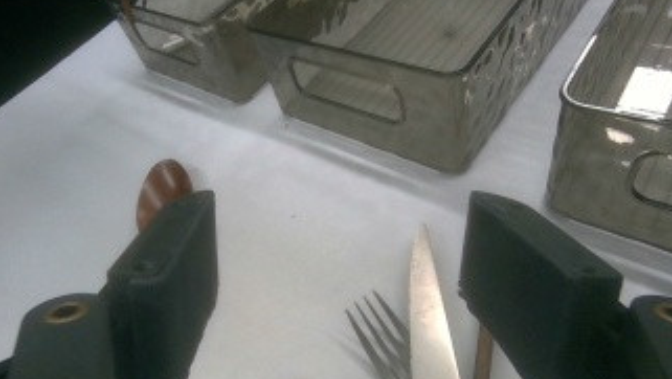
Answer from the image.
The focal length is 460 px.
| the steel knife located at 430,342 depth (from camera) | 209 mm |
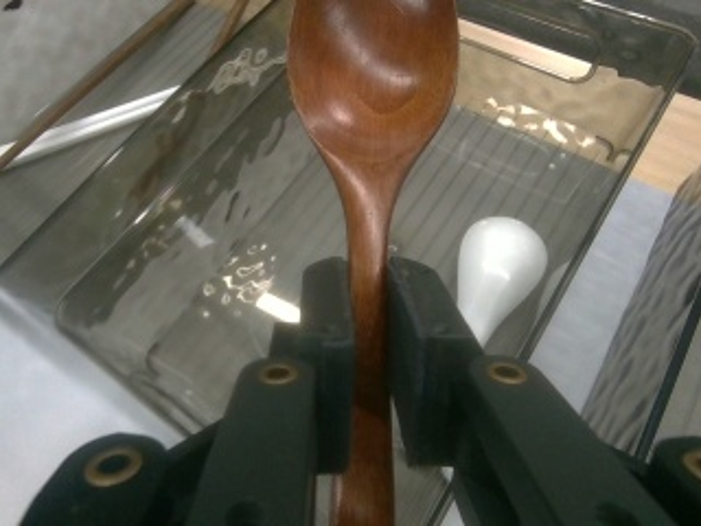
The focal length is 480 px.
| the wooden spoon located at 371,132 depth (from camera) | 87 mm |
